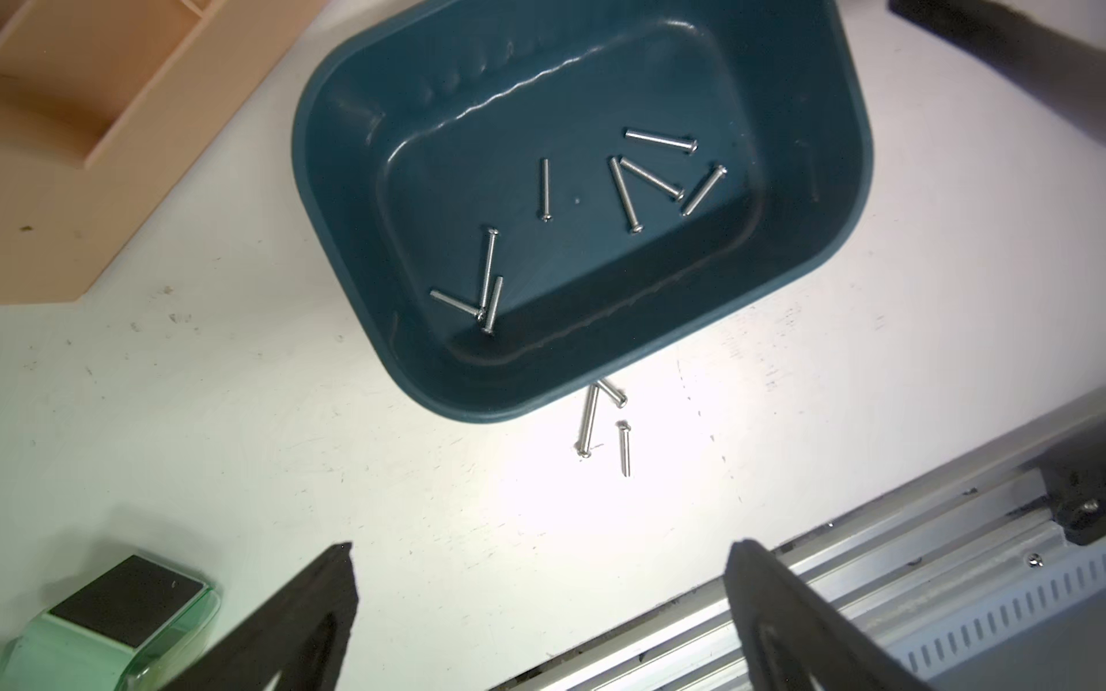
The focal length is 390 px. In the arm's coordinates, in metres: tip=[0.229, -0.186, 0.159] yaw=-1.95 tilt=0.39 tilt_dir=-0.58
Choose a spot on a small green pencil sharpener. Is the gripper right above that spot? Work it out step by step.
Small green pencil sharpener: at (124, 634)
Spot straight below the gripper: (527, 404)
Gap right in the image ≈ -0.205 m
Gap up in the image ≈ -0.096 m
Image right, in the arm's axes = (cos(yaw), sin(yaw)) = (cos(-1.95), sin(-1.95)) = (-0.370, -0.929)
Image up, in the arm's axes = (-sin(yaw), cos(yaw)) = (0.929, -0.370)
Move = gap right * image right + gap up * image up = -0.205 * (-0.370, -0.929) + (-0.096) * (0.929, -0.370) = (-0.013, 0.226) m
New position = tip + move = (0.229, -0.186) + (-0.013, 0.226) = (0.216, 0.040) m
Length of the move = sqrt((-0.013)^2 + 0.226^2) = 0.226 m
Lined up (within 0.02 m)? 0.226 >= 0.02, so no
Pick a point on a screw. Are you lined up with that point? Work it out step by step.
Screw: at (720, 169)
Spot straight below the gripper: (527, 404)
Gap right in the image ≈ 0.117 m
Gap up in the image ≈ 0.135 m
Image right, in the arm's axes = (cos(yaw), sin(yaw)) = (cos(-1.95), sin(-1.95)) = (-0.370, -0.929)
Image up, in the arm's axes = (-sin(yaw), cos(yaw)) = (0.929, -0.370)
Move = gap right * image right + gap up * image up = 0.117 * (-0.370, -0.929) + 0.135 * (0.929, -0.370) = (0.082, -0.159) m
New position = tip + move = (0.229, -0.186) + (0.082, -0.159) = (0.311, -0.345) m
Length of the move = sqrt(0.082^2 + (-0.159)^2) = 0.179 m
Lined up (within 0.02 m)? 0.179 >= 0.02, so no
